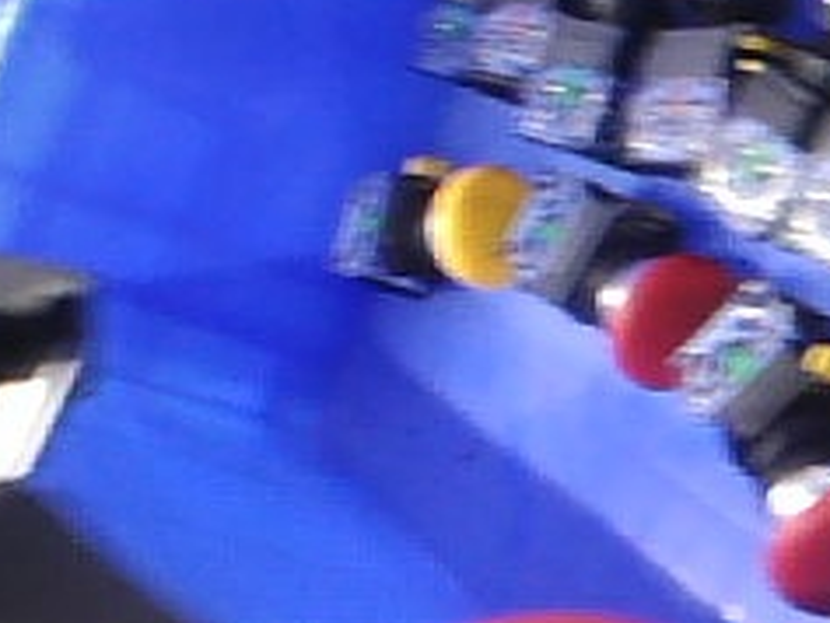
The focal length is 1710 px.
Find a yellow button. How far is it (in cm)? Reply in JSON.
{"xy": [474, 204], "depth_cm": 50.0}
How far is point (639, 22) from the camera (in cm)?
47.1
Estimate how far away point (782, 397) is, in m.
0.382
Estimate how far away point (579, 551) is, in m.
0.454
